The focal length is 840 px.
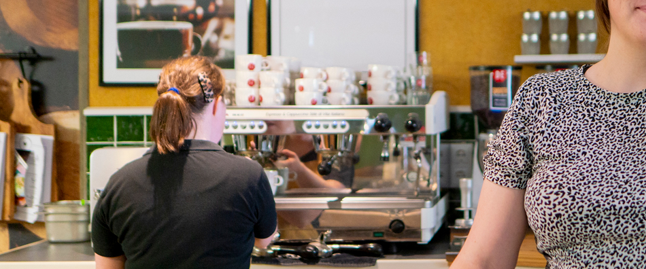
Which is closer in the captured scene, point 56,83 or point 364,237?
point 364,237

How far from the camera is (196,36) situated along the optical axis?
3.47 metres

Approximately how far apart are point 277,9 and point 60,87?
3.53ft

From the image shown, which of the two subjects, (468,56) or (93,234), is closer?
(93,234)

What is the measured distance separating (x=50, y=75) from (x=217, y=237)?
2.06 m

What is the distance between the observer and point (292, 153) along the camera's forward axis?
301 centimetres

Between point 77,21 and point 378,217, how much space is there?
1.82 metres

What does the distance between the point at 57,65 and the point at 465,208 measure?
6.47ft

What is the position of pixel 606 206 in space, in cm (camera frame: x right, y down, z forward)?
(43, 11, 122)

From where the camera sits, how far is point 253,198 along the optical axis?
2118mm

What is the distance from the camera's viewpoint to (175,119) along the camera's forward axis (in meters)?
2.09

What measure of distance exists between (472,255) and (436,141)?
1.67 m

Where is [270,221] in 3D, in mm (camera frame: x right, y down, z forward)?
(-132, 223, 2183)

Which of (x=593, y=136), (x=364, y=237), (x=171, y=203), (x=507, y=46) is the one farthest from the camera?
(x=507, y=46)

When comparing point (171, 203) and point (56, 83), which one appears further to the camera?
point (56, 83)

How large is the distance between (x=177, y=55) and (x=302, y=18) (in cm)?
53

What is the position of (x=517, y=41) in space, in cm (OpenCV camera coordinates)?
(78, -38, 331)

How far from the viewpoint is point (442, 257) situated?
2570 millimetres

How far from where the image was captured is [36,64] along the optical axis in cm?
385

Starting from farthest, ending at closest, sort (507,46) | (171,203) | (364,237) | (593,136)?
(507,46), (364,237), (171,203), (593,136)

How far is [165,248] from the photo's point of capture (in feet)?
6.75

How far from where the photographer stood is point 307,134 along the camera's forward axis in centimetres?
298

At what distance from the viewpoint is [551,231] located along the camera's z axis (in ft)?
4.20
